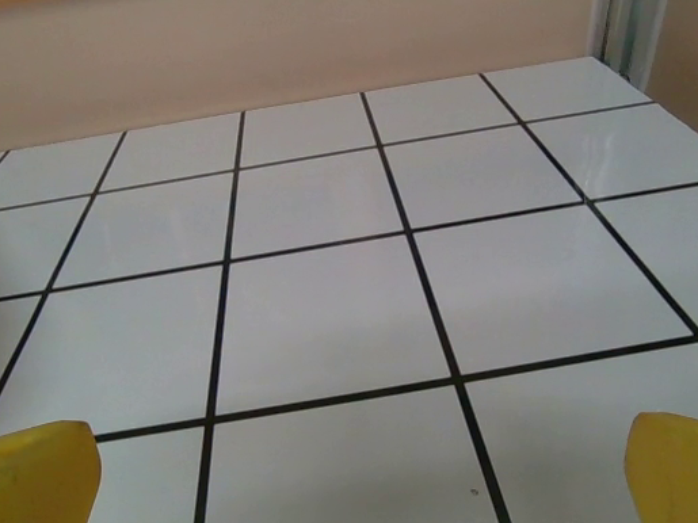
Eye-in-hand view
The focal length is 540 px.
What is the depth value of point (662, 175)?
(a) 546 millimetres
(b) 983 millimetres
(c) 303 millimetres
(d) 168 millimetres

(c)

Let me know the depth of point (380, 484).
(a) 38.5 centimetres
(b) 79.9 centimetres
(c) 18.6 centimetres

(c)

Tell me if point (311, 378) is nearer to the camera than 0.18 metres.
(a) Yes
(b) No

(b)

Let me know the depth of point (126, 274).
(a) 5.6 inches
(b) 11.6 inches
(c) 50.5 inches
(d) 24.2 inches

(b)

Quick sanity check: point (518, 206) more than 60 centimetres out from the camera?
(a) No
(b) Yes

(a)

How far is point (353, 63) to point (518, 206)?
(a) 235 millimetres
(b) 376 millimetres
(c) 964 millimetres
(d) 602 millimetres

(a)

